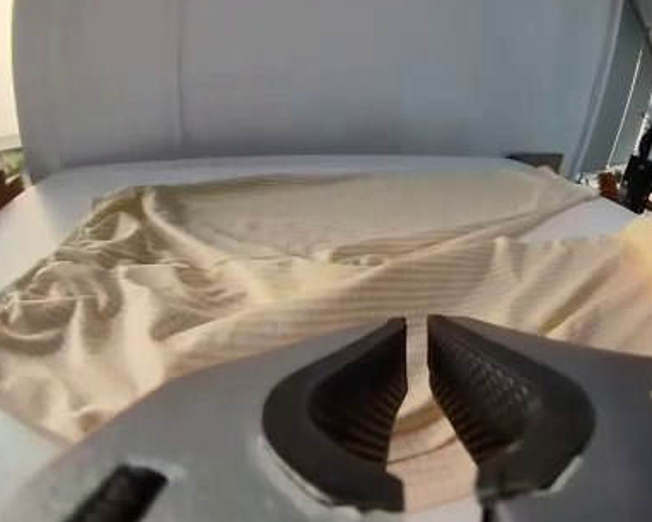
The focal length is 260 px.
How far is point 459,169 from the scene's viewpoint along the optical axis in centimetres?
47.9

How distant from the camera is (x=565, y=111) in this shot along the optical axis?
75.4 centimetres

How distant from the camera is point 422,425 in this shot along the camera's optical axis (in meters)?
0.126

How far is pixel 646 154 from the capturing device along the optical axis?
1.096 m

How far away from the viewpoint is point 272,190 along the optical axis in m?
0.372

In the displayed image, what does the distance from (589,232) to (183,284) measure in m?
0.506

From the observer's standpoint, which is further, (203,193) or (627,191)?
(627,191)

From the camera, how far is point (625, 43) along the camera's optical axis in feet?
2.261

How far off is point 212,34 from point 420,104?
1.732 ft

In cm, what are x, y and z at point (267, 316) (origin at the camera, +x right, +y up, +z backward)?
(-3.4, -3.2, -15.7)

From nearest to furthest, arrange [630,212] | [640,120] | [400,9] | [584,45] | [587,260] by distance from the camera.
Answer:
[587,260]
[630,212]
[400,9]
[584,45]
[640,120]

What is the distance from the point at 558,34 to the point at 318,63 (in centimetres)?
104.6

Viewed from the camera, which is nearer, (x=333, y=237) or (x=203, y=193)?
(x=333, y=237)

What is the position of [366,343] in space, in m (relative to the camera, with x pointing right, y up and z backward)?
(0.013, -0.029, -0.090)

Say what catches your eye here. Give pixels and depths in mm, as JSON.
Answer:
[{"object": "pants", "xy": [284, 260], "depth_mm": 211}]

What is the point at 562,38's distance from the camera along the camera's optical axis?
495 mm

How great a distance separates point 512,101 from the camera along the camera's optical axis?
64.0 centimetres
